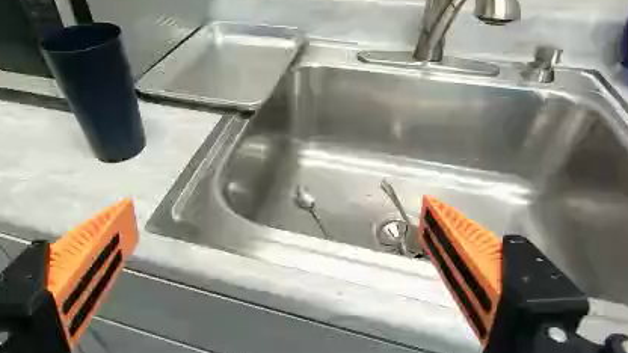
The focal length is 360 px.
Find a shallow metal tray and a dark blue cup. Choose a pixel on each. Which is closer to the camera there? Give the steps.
Shallow metal tray: pixel (228, 65), depth ~ 70.9 cm
Dark blue cup: pixel (85, 56), depth ~ 39.1 cm
Compare the depths: 39.1 < 70.9
Answer: dark blue cup
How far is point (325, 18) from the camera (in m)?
0.79
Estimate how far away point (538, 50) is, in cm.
63.6
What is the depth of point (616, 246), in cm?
49.1
